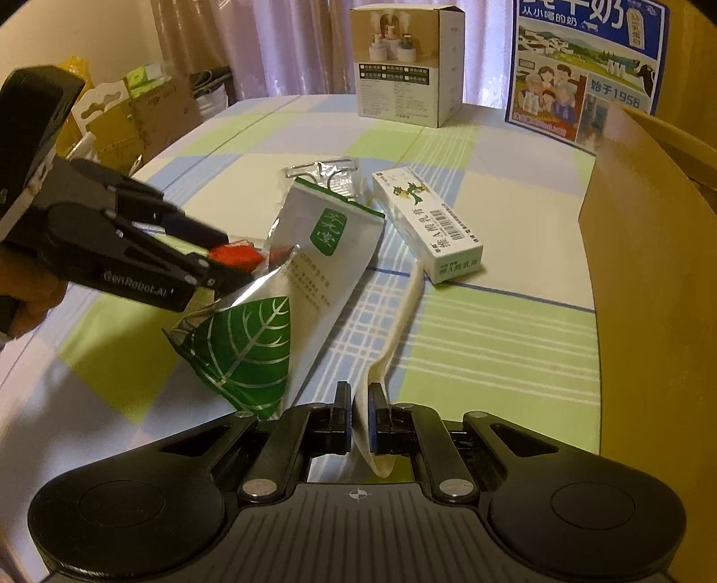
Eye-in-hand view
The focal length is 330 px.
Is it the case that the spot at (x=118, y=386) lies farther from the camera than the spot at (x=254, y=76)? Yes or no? no
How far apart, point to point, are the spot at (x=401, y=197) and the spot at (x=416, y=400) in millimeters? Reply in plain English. Taking depth into account, the spot at (x=401, y=197) and the spot at (x=416, y=400) are 161 millimetres apart.
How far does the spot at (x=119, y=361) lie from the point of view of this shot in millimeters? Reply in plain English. From the viewpoint of this photo, the spot at (x=119, y=361) is 209 millimetres away.
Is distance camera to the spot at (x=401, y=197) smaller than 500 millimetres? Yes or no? yes
